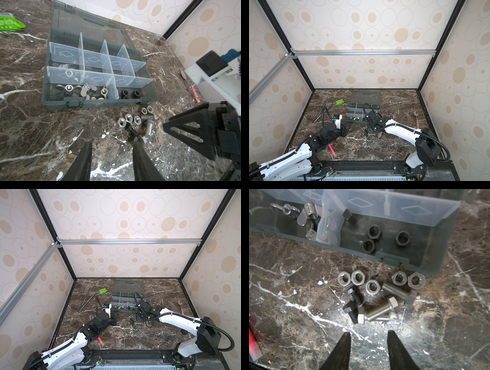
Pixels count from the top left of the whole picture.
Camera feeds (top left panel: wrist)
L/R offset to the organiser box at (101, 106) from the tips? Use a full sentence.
Lining my fingers up with the organiser box at (101, 106) takes a sideways move of 0.9 inches to the left.
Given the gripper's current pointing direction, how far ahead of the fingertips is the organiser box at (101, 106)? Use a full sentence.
The forward offset of the organiser box at (101, 106) from the gripper's fingertips along the gripper's pointing direction is 5.9 inches.
